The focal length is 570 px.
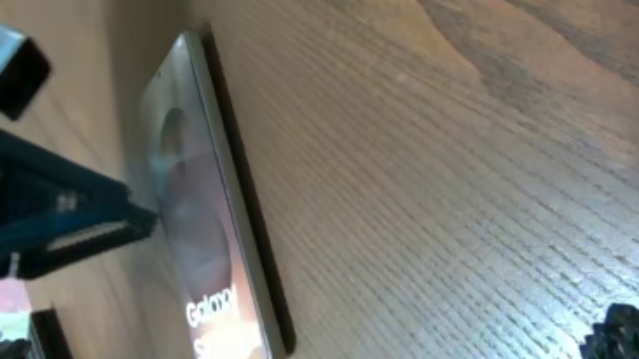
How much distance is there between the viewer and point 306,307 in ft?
0.740

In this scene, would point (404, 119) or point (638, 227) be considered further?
point (404, 119)

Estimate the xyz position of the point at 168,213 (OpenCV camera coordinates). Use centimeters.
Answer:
(-8.1, 1.8, 29.9)

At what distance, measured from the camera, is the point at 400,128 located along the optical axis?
0.600 feet

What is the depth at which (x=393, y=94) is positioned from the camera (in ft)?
0.604

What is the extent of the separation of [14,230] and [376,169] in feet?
0.576

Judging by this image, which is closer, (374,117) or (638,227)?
(638,227)

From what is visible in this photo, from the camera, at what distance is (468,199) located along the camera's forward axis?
165 millimetres

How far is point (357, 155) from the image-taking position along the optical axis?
19.9 cm

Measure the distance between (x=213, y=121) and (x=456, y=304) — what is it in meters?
0.140

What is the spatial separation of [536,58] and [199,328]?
202 mm

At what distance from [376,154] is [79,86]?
32.3cm

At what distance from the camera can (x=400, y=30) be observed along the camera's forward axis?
18.0 cm

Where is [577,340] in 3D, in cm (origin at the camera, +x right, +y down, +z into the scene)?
(6.3, 4.0, 14.3)

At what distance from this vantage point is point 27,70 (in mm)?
311

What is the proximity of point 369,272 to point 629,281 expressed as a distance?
3.32 inches

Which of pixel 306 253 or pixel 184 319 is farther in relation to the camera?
pixel 184 319

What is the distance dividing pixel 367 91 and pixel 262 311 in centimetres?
10.3

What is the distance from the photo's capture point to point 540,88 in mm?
146

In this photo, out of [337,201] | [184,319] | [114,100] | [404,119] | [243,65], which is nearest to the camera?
[404,119]

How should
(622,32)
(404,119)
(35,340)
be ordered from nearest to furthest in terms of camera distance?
(622,32), (404,119), (35,340)

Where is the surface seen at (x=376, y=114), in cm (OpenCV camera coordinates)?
(1.9, -2.2, 19.1)

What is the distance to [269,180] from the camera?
240 millimetres
